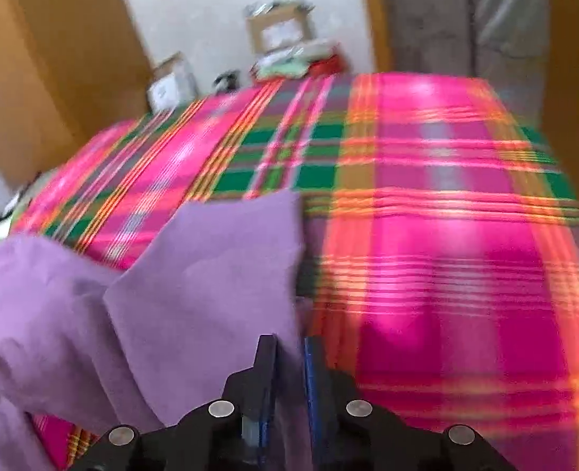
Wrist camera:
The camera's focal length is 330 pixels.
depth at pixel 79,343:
0.19 m
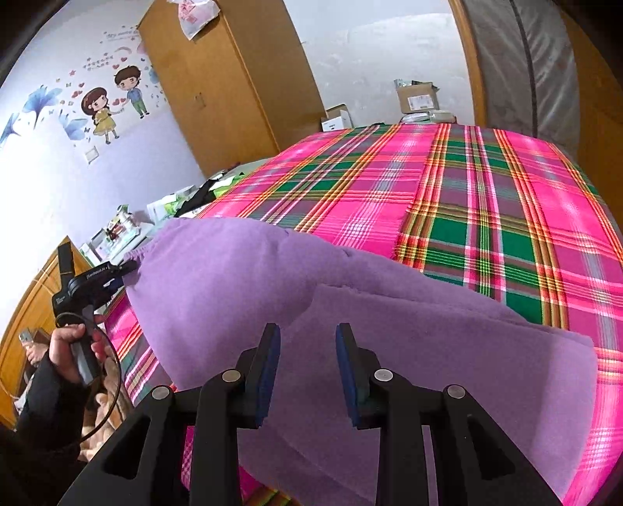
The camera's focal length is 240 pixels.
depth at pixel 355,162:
0.39 m
